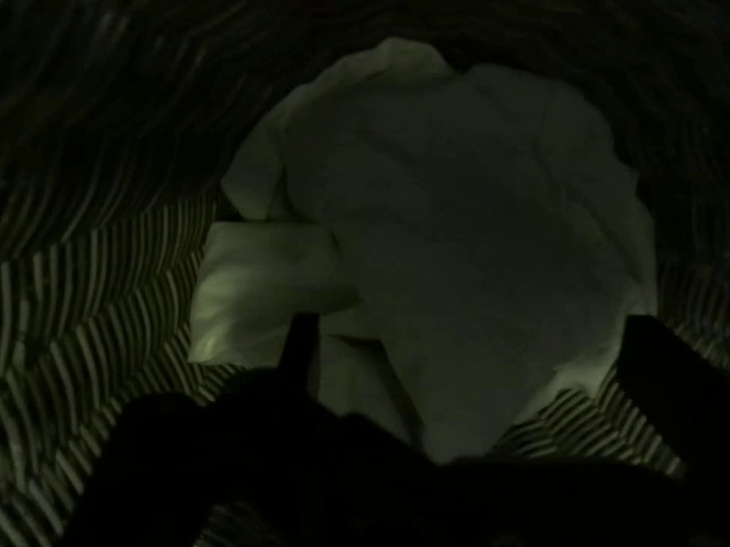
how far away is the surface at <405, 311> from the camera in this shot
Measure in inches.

7.8 in.

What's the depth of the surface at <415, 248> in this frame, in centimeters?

20.4 cm.

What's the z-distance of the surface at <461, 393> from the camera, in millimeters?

195 mm.

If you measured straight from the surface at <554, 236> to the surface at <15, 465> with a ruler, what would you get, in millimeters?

196 mm.

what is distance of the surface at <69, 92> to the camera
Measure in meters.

0.109 m.

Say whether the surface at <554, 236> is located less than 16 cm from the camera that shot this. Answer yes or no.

No.

